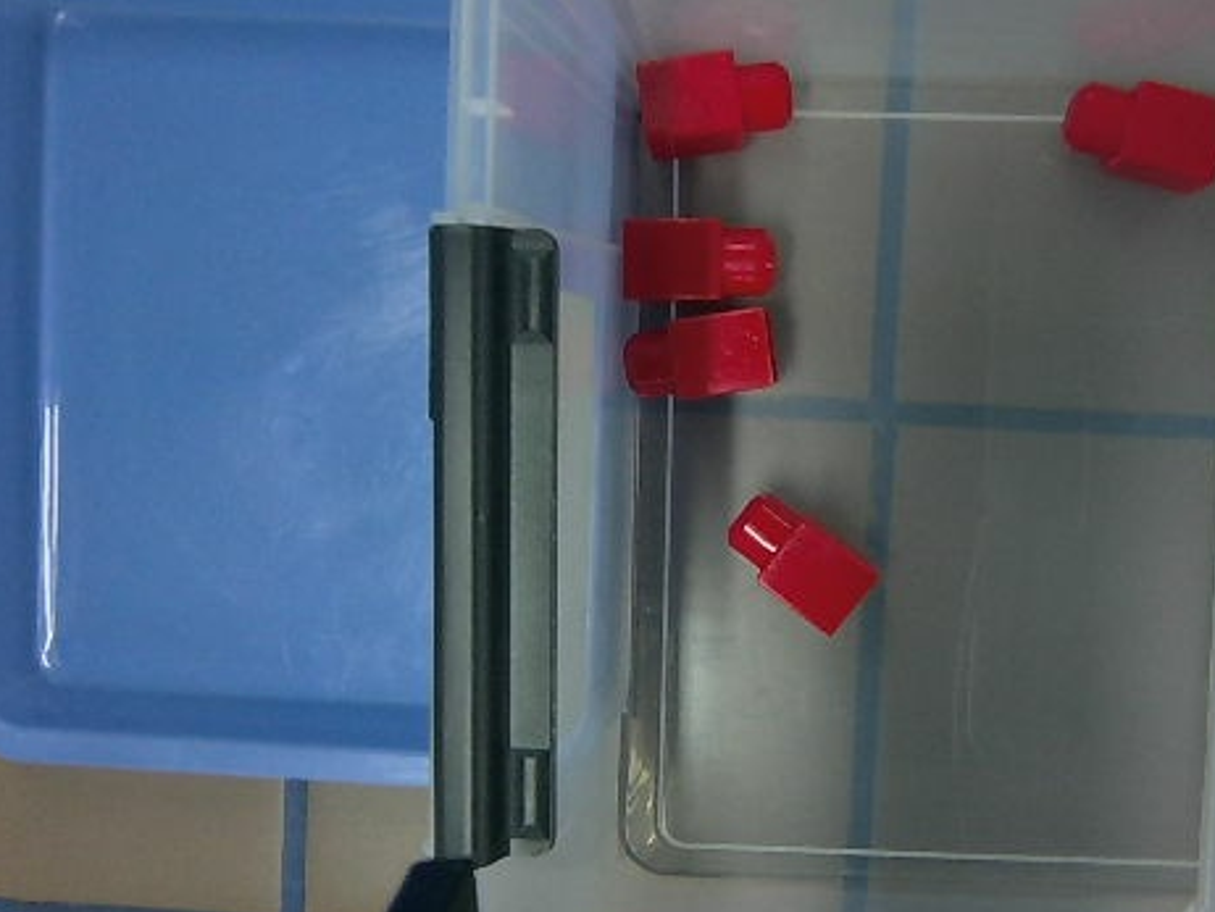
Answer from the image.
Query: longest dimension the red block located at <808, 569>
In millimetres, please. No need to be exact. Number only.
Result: 56
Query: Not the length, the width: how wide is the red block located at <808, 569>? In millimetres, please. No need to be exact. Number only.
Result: 31
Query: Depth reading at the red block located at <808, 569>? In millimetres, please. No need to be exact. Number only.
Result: 464
